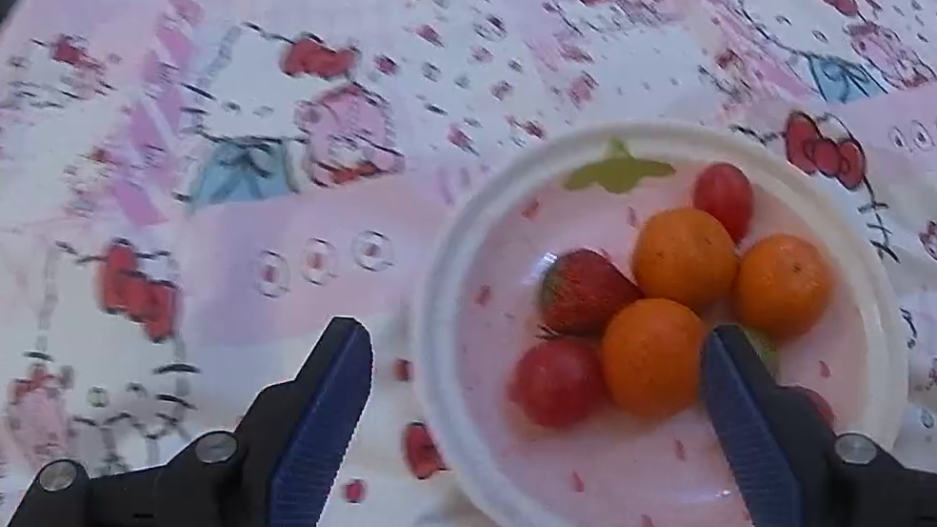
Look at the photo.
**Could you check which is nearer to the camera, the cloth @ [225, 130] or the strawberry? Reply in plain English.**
The strawberry is nearer.

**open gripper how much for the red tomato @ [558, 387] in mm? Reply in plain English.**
Roughly 34 mm.

